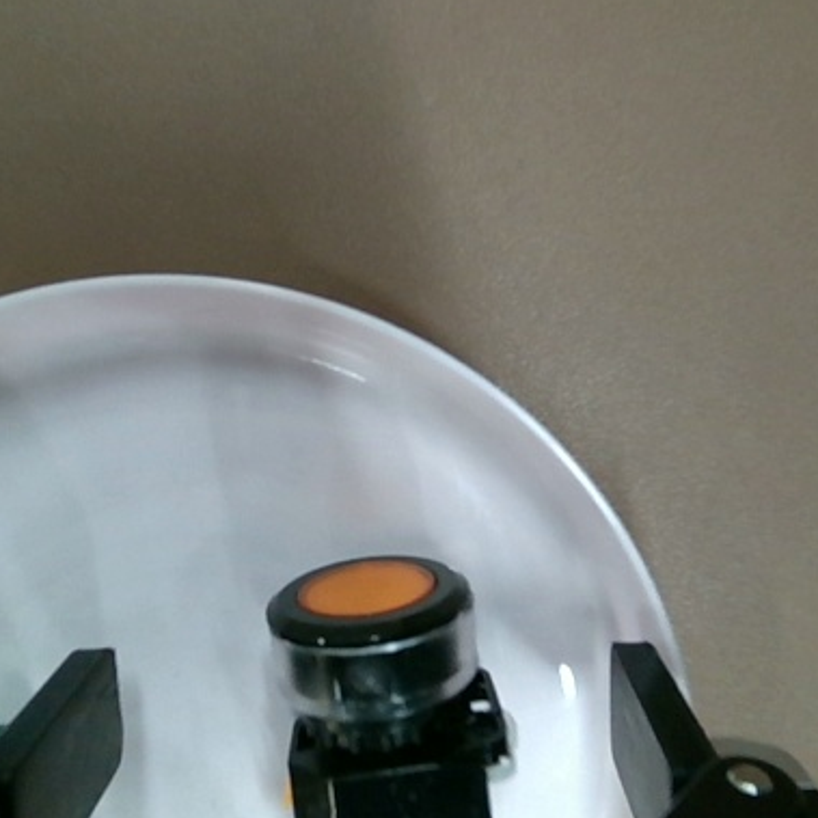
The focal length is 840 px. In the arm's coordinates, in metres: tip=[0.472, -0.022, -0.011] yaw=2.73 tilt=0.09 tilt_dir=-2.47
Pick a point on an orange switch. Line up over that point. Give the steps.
Orange switch: at (374, 683)
Spot straight below the gripper: (364, 661)
Error right in the picture ≈ 0.002 m
Error up in the picture ≈ 0.012 m (as if seen from straight overhead; perspective puts the point's pixel below the landing spot)
Picture right, in the arm's axes = (cos(yaw), sin(yaw)) = (cos(2.73), sin(2.73)) = (-0.916, 0.400)
Picture up, in the arm's axes = (-sin(yaw), cos(yaw)) = (-0.400, -0.916)
Move = error right * picture right + error up * picture up = 0.002 * (-0.916, 0.400) + 0.012 * (-0.400, -0.916) = (-0.007, -0.010) m
New position = tip + move = (0.472, -0.022) + (-0.007, -0.010) = (0.465, -0.032) m
Length of the move = sqrt((-0.007)^2 + (-0.010)^2) = 0.012 m
Lined up already (within 0.02 m)? 0.012 < 0.02, so yes
